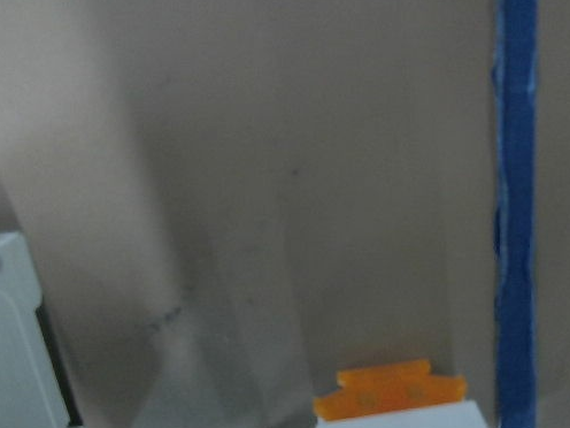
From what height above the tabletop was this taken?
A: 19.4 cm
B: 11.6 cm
B

